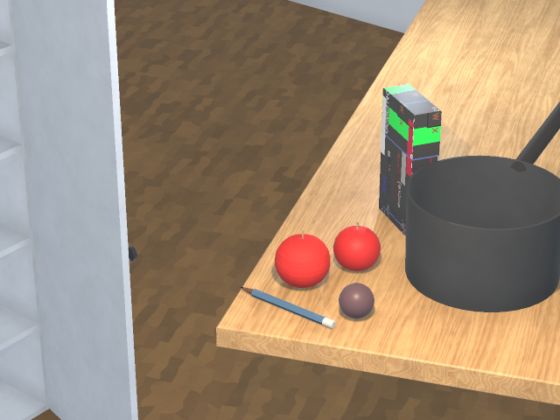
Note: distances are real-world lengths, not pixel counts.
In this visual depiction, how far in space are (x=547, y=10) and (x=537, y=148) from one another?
0.860 meters

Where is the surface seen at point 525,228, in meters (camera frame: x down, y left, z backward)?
(0.022, -0.287, -1.684)

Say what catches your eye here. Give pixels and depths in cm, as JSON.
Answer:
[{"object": "ball", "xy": [356, 300], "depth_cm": 169.7}, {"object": "pot", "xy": [486, 254], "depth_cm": 169.6}]

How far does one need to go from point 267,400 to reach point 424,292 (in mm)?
1422

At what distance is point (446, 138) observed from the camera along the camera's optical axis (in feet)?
7.121

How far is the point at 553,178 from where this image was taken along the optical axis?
1804mm

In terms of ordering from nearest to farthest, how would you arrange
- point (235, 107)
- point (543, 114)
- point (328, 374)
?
point (543, 114)
point (328, 374)
point (235, 107)

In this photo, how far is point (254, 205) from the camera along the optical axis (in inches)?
155.34

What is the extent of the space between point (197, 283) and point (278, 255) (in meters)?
1.825

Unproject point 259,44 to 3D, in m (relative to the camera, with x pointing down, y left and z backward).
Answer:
(-0.577, 0.072, -5.006)

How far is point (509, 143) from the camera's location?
2154 mm

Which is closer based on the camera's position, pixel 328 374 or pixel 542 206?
pixel 542 206

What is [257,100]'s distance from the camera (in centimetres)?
457.8

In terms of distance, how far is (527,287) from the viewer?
68.07 inches

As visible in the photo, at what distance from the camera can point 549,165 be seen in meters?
2.088

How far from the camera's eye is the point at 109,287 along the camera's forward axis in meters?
2.683

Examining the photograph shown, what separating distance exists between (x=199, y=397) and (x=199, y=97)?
1.643m
